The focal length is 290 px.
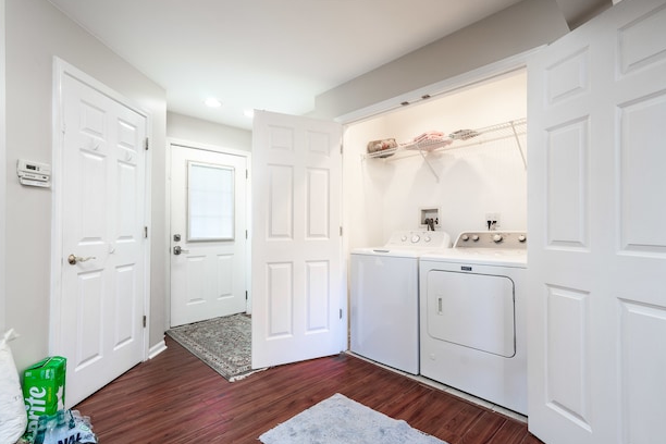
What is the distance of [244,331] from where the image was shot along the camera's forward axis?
3275 millimetres

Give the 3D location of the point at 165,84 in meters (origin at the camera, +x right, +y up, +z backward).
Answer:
(-1.57, 1.30, -2.81)

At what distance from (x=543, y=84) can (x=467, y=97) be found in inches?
49.3

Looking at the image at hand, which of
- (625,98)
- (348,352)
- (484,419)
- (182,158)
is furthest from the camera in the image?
(182,158)

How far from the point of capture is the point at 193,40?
7.10ft

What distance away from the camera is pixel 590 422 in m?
1.27

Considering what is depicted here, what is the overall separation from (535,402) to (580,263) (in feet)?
2.63

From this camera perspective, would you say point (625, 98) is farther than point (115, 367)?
No

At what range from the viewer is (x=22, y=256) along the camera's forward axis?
160cm

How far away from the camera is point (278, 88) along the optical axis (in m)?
2.89

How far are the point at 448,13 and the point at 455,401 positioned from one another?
8.19ft

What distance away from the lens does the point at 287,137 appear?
2.54 m

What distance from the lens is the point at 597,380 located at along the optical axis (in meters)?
1.25

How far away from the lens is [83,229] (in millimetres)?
1963

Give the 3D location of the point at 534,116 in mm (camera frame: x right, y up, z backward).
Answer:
(1103, 572, -1581)

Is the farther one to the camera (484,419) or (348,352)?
(348,352)

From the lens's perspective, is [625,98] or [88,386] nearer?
[625,98]

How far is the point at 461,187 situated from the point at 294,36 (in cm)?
188

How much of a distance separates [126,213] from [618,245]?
121 inches

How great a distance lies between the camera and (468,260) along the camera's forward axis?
1.94m

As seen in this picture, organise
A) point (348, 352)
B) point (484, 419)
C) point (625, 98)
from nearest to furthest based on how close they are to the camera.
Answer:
point (625, 98) < point (484, 419) < point (348, 352)

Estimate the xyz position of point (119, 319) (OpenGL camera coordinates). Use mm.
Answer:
(-1633, -747, -2257)

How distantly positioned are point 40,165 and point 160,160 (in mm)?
1121
